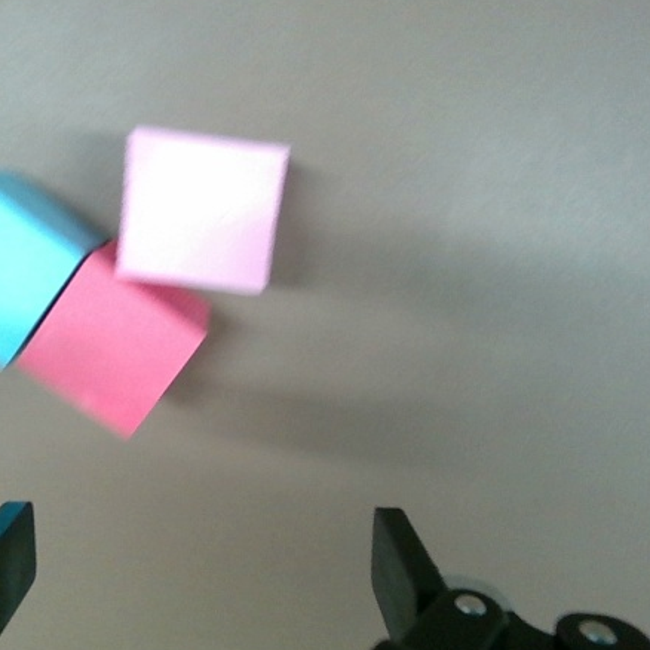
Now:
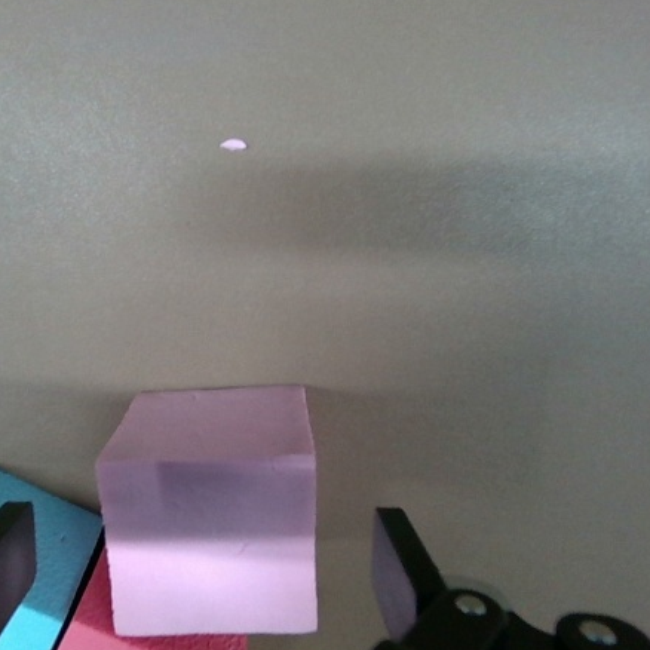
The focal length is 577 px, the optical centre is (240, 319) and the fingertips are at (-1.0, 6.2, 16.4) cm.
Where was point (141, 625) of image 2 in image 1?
[142, 262]
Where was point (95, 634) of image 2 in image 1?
[100, 276]
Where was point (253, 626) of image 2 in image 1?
[220, 279]
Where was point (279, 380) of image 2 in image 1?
[269, 137]
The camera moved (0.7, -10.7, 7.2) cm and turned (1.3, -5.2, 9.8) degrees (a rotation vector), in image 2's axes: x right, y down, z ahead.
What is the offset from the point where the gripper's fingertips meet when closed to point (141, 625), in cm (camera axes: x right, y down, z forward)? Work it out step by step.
In image 1: (142, 262)
Lens distortion: small
Without the rotation = (142, 262) rotated by (-1.3, 5.2, -9.8) degrees = (188, 289)
Shift in y = 289 - 625 = -336 px
Pixels from centre = 289 - 319 = -30 px
Depth = (focal length * move down - pixels from centre * move ahead) / shift = (577 * (-10.7) - (-30) * 7.2) / (-336) = (-6173.9 - (-216)) / (-336) = -5957.9 / (-336) = 17.7 cm
Right of the camera = (x - centre x) * depth / focal length = (141 - 240) * 17.7 / 577 = -3.0 cm
Down from the camera = (y - centre y) * depth / focal length = (625 - 319) * 17.7 / 577 = 9.4 cm
Offset = (right, down, depth) - fingertips = (-3.0, 9.4, 17.7) - (-1.0, 6.2, 16.4) = (-2.0, 3.2, 1.3) cm
If I closed now, would that point be between the fingertips? no
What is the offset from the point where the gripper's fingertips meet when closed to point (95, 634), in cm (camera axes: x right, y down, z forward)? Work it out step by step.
In image 1: (100, 276)
Lens distortion: small
Without the rotation = (100, 276) rotated by (-1.3, 5.2, -9.8) degrees = (150, 309)
Shift in y = 309 - 634 = -325 px
Pixels from centre = 309 - 319 = -10 px
Depth = (focal length * move down - pixels from centre * move ahead) / shift = (577 * (-10.7) - (-10) * 7.2) / (-325) = (-6173.9 - (-72)) / (-325) = -6101.9 / (-325) = 18.8 cm
Right of the camera: about -4.8 cm
Down from the camera: about 10.4 cm
Offset = (right, down, depth) - fingertips = (-4.8, 10.4, 18.8) - (-1.0, 6.2, 16.4) = (-3.8, 4.2, 2.4) cm
If I closed now, would that point be between the fingertips? no
